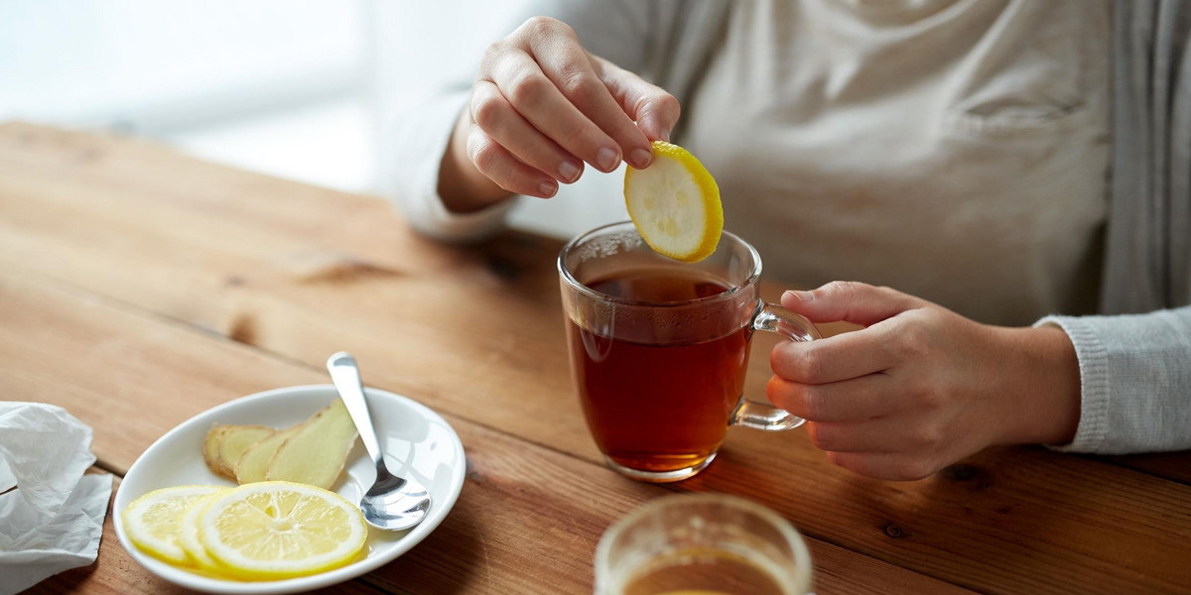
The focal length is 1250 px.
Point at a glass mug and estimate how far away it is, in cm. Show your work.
Pixel: (666, 347)
Edge pixels: (625, 221), (702, 469)
Size in the image = sqrt((702 - 625)**2 + (469 - 221)**2) = 260 px
Actual size ~ 10.4 cm
Distance from the camera = focal length * actual size / size in the image = 1250 * 10.4 / 260 = 50.0 cm
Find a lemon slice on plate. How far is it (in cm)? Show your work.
Pixel: (280, 530)
Edge pixels: (198, 530), (367, 531)
Size in the image = sqrt((367 - 198)**2 + (531 - 530)**2) = 169 px
Actual size ~ 6.1 cm
Distance from the camera = focal length * actual size / size in the image = 1250 * 6.1 / 169 = 45.1 cm
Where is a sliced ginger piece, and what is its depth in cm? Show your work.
Pixel: (316, 448)
Edge pixels: (268, 480), (350, 416)
Size in the image = sqrt((350 - 268)**2 + (480 - 416)**2) = 104 px
Actual size ~ 4.3 cm
Distance from the camera = focal length * actual size / size in the image = 1250 * 4.3 / 104 = 51.7 cm
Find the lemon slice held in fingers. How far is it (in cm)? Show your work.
Pixel: (675, 203)
Edge pixels: (654, 141), (701, 260)
Size in the image = sqrt((701 - 654)**2 + (260 - 141)**2) = 128 px
Actual size ~ 5.0 cm
Distance from the camera = focal length * actual size / size in the image = 1250 * 5.0 / 128 = 48.8 cm
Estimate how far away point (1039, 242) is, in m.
0.696
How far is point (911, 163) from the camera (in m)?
0.702
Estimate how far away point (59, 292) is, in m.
0.678
